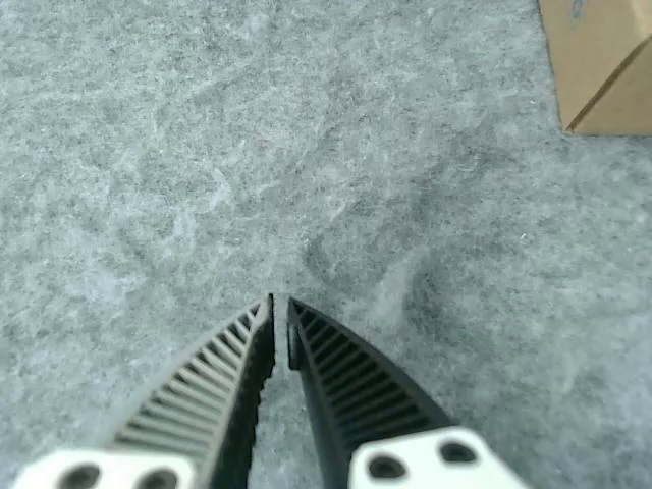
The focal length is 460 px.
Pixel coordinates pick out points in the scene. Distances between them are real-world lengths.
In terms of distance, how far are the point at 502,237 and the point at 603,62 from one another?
6.2 centimetres

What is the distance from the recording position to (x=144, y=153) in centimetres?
17.5

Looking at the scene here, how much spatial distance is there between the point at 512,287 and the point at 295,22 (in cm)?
13.8

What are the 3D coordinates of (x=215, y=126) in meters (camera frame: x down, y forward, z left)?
(-0.047, 0.178, 0.042)

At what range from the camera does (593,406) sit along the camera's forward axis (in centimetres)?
14.1

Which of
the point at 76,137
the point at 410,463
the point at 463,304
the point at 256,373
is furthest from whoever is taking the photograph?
the point at 76,137

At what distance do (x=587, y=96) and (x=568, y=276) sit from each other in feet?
0.200

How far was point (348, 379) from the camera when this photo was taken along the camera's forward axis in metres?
0.099

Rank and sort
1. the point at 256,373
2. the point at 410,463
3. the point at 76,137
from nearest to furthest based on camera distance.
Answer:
the point at 410,463 < the point at 256,373 < the point at 76,137

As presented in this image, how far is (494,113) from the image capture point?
177mm

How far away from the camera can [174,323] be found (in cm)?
15.3

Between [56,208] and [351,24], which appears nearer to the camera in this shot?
[56,208]

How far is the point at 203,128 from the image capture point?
178 millimetres

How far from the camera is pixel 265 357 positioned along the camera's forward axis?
4.63 inches

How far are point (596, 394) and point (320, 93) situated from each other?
0.468 ft

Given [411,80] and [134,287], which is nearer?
[134,287]

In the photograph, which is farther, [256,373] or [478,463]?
[256,373]

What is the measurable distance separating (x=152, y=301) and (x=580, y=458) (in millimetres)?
142

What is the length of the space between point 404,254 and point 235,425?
9.0 centimetres

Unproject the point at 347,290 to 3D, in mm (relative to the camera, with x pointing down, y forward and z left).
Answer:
(14, 154, -8)

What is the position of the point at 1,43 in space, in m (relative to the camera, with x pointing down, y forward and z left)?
(-0.088, 0.196, 0.138)

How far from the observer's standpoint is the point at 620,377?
14.3 cm

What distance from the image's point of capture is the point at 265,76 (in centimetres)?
18.6
